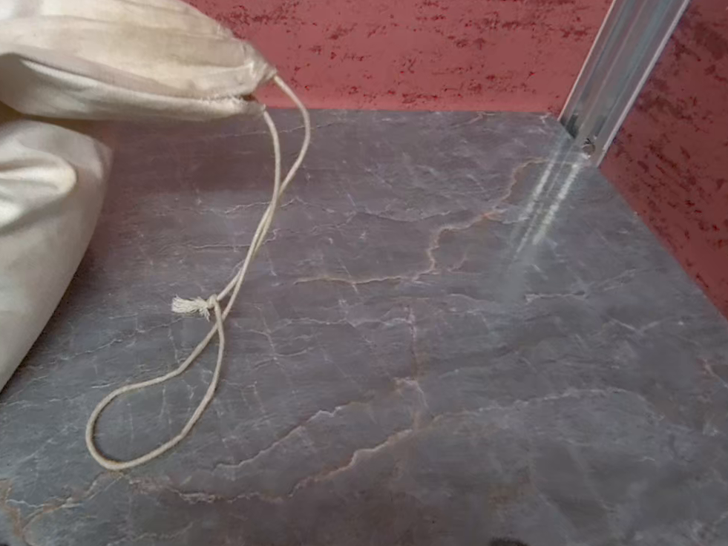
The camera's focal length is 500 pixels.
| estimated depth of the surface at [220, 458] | 194 millimetres |
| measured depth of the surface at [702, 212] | 418 millimetres |
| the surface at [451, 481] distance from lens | 212 millimetres |
